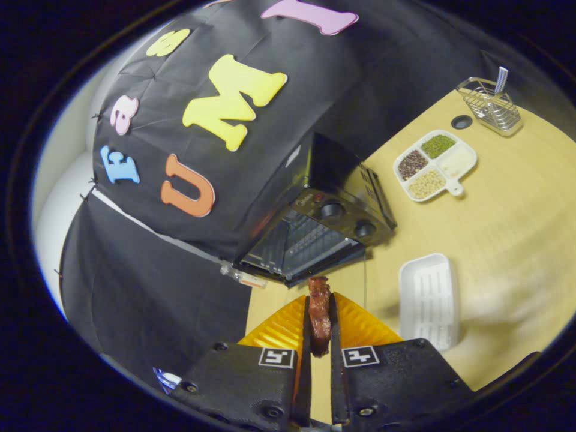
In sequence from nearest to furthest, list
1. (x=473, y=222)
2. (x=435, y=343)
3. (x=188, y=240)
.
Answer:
(x=435, y=343), (x=473, y=222), (x=188, y=240)

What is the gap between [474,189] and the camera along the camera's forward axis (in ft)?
0.635

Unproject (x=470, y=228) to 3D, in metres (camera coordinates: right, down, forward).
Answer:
(0.256, 0.020, 0.182)

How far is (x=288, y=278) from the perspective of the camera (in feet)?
1.544

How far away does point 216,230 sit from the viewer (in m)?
0.913

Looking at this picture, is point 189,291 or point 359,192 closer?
point 359,192

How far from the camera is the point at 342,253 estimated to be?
0.363 meters

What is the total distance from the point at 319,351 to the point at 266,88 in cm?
66.6

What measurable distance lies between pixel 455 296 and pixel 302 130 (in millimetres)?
606

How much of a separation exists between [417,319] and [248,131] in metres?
0.703

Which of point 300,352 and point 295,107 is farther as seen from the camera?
point 295,107

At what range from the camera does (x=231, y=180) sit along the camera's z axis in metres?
0.721

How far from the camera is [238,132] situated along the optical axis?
1.930ft

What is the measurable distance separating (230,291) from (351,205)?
858 mm

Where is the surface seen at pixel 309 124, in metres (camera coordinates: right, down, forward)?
(0.054, -0.324, 0.532)

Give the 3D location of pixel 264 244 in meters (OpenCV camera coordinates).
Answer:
(-0.065, 0.087, 0.515)

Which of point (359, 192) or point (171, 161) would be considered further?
point (171, 161)

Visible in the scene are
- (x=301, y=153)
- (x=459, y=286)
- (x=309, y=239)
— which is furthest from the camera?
(x=309, y=239)

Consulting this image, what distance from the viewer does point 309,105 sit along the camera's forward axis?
1.598 feet

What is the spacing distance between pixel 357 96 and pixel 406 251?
506 millimetres

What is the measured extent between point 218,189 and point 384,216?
656 millimetres

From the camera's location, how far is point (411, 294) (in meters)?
0.207

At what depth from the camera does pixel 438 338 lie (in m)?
0.133
